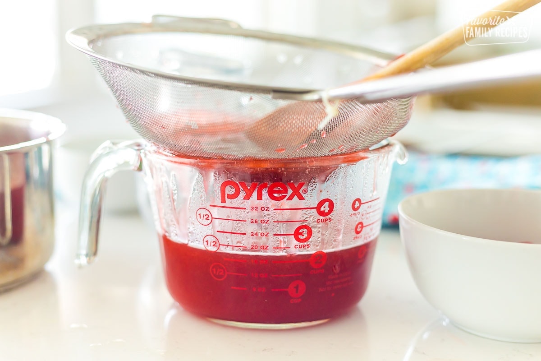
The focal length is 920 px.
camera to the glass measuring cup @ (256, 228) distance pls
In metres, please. Close to 0.516 m.
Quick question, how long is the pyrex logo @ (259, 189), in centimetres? It's about 4.5 cm long.
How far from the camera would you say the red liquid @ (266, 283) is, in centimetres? Its depth is about 52.2 cm.
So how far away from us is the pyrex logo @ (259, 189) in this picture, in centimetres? The camera is 51.1 cm from the pyrex logo @ (259, 189).
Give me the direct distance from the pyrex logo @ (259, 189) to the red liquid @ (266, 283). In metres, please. Looks like 0.054 m.
